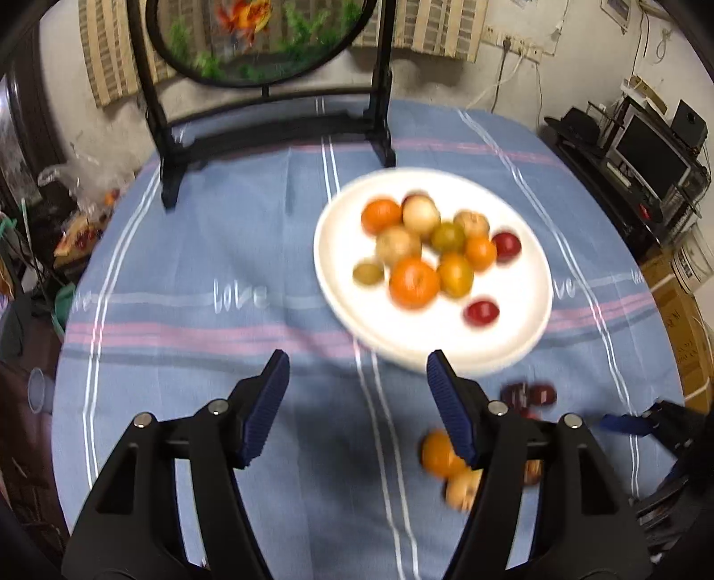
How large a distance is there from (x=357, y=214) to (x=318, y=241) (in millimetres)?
69

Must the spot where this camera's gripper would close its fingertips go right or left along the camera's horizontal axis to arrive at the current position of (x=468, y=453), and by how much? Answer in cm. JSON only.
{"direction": "right", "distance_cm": 3.3}

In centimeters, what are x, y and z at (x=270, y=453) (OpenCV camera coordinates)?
(-6.7, 13.4, 17.7)

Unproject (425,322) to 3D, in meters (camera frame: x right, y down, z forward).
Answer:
(0.064, 0.036, 0.243)

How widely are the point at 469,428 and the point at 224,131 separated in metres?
0.449

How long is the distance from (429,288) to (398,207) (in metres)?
0.095

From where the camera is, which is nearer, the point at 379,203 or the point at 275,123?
the point at 379,203

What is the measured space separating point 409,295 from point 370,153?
0.936ft

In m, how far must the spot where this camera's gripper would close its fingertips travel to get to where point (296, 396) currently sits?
0.106

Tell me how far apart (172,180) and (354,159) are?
28.6 centimetres

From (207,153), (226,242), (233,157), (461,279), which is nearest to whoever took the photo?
(461,279)

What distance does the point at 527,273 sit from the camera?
268mm

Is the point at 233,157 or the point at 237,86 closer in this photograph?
the point at 237,86

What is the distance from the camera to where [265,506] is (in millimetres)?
152

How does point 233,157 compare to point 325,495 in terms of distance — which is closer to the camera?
point 325,495

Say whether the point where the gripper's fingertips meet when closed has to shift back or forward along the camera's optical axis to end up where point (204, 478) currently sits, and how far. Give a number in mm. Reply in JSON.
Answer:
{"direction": "back", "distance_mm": 85}

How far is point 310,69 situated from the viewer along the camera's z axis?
28.6 cm

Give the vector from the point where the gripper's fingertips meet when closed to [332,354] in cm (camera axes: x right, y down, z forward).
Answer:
(-2.0, 2.5, 9.6)

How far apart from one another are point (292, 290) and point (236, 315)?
2.37 inches

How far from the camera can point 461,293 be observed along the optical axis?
240 millimetres

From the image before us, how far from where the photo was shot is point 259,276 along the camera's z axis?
26.3 centimetres

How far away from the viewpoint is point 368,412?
202 millimetres

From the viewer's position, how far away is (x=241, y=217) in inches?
12.16

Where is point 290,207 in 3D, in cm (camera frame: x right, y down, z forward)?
(-8.0, -9.2, 31.9)

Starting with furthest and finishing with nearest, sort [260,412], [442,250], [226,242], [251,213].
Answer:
[251,213], [226,242], [442,250], [260,412]

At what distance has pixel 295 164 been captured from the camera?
1.224 feet

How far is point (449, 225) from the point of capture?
263 mm
